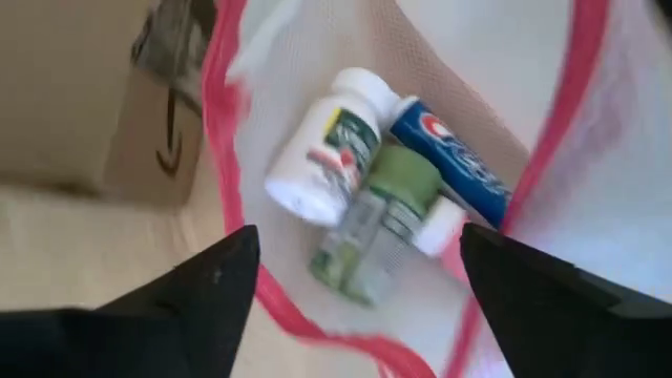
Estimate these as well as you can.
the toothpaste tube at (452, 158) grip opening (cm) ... 2.6
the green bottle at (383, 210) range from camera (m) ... 0.206
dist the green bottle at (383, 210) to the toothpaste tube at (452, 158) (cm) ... 5.9
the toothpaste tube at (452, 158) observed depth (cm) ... 22.1
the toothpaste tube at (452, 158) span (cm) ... 9.5
